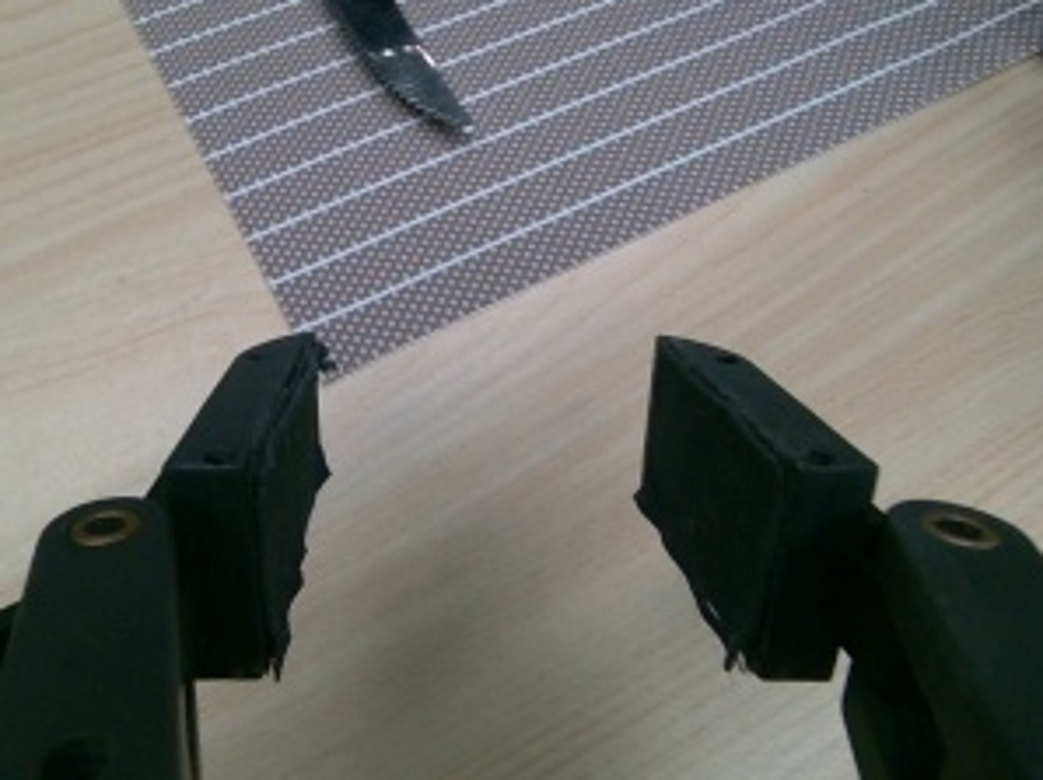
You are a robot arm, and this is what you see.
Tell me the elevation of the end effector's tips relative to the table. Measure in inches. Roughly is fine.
1 in
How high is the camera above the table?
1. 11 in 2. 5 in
2
